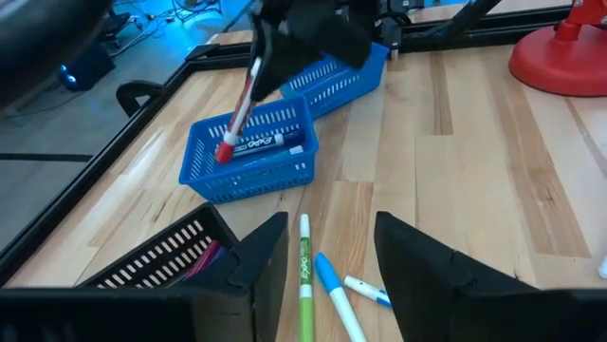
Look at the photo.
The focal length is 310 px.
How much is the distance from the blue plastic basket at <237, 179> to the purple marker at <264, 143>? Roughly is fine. Roughly 9 cm
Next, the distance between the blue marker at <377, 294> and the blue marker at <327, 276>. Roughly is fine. Roughly 4 cm
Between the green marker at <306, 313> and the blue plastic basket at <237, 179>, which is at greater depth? The blue plastic basket
